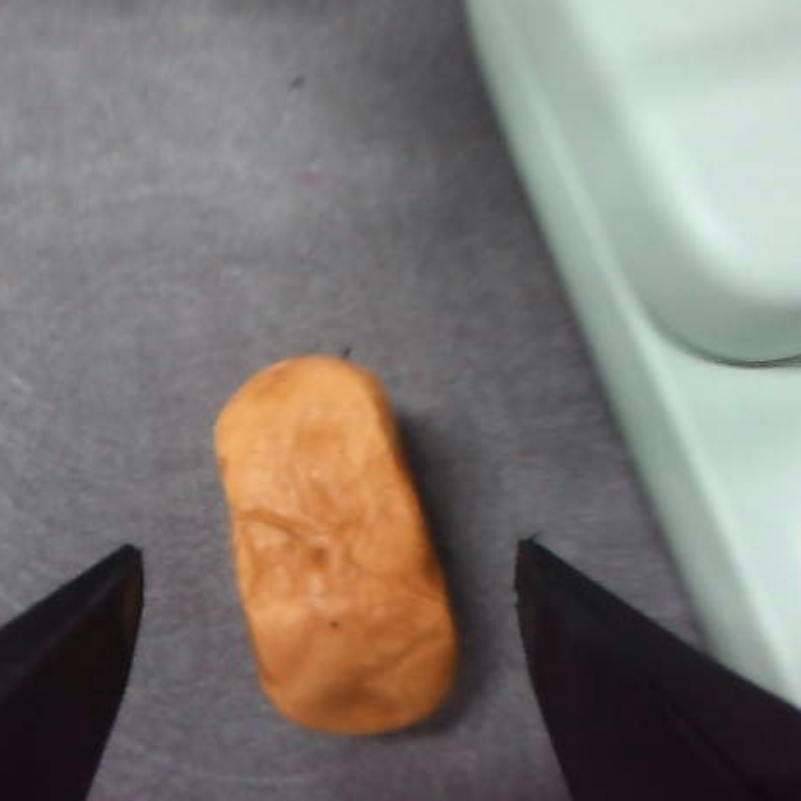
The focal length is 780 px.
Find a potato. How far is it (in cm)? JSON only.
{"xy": [339, 574], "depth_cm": 17.9}
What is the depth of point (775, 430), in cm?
18.4
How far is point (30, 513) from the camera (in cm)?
22.7
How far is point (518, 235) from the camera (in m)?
0.271
